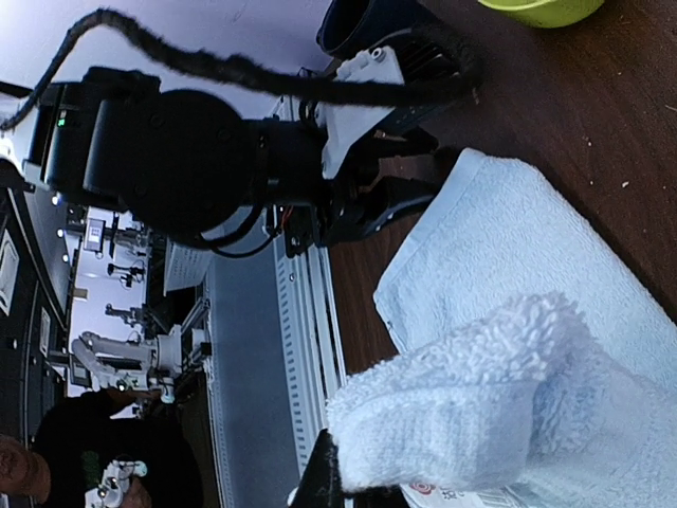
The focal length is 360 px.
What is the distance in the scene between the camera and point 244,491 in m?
0.531

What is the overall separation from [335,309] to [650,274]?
0.963 ft

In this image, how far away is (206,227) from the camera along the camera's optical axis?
0.129 meters

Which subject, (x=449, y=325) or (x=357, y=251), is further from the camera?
(x=357, y=251)

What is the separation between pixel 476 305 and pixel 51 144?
288 mm

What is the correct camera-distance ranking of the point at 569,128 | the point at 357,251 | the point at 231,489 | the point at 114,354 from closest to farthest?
1. the point at 569,128
2. the point at 357,251
3. the point at 231,489
4. the point at 114,354

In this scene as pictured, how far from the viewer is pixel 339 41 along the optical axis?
0.975 ft

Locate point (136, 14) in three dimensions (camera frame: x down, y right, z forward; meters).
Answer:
(-0.356, -0.310, 0.393)

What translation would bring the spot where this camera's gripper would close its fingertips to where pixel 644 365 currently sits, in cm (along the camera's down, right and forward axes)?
(0.3, 15.1, 3.8)

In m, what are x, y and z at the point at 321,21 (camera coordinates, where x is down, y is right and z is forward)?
(-0.358, -0.035, 0.480)

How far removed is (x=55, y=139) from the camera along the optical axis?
15.2 centimetres

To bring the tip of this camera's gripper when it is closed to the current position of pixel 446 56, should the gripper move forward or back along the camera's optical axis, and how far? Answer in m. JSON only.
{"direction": "forward", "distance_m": 0.046}

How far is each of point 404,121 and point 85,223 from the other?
382.9 cm

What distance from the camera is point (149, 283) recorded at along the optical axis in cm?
307.1

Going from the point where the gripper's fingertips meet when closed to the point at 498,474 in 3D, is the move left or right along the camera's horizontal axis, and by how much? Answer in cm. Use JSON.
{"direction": "right", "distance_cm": 3.3}

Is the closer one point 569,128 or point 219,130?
point 219,130

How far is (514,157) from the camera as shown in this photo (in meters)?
0.219

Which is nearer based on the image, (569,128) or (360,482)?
(360,482)

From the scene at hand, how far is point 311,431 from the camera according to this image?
0.378m

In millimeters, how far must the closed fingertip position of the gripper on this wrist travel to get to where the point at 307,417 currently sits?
329

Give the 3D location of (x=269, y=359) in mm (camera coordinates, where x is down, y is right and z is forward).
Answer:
(153, -106, 490)

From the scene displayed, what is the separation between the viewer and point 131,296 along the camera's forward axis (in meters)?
3.048

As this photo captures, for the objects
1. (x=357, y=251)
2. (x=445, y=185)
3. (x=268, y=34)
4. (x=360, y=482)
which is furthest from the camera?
(x=268, y=34)

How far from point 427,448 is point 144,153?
129 millimetres

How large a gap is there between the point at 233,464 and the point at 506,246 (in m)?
0.644

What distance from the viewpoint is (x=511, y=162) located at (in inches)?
8.09

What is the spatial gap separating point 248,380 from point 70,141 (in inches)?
19.20
